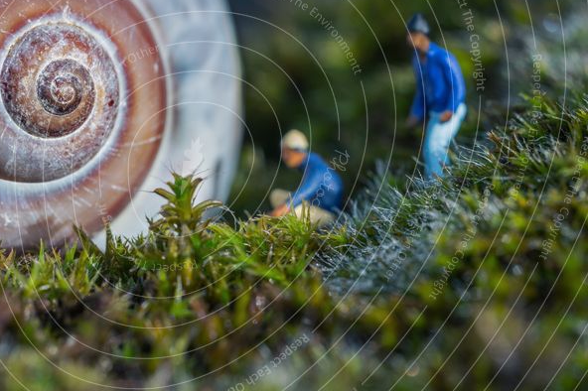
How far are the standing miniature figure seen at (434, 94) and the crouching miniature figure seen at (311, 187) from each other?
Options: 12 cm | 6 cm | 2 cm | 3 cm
2 cm
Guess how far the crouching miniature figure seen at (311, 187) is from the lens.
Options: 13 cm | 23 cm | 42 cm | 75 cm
13 cm
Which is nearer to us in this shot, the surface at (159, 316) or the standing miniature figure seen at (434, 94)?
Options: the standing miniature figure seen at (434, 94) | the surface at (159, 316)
the surface at (159, 316)
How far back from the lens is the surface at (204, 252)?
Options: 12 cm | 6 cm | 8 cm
12 cm
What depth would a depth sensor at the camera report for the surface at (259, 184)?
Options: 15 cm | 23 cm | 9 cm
15 cm
